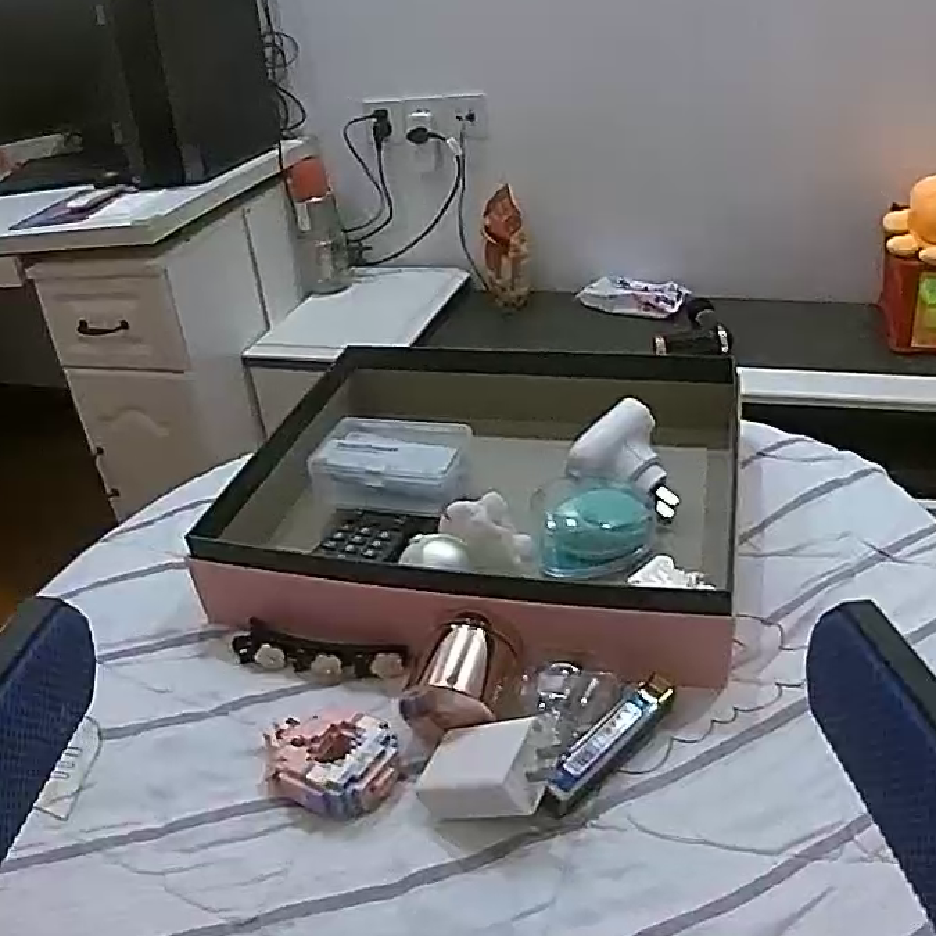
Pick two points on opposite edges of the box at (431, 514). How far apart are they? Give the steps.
Physical span ~ 30.6 cm
Edge pixels: (209, 508), (736, 523)
Apparent span = sqrt((736 - 209)**2 + (523 - 508)**2) = 527 px
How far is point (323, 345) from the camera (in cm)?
147.8
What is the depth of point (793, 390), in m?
1.21
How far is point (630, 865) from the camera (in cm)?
29.2
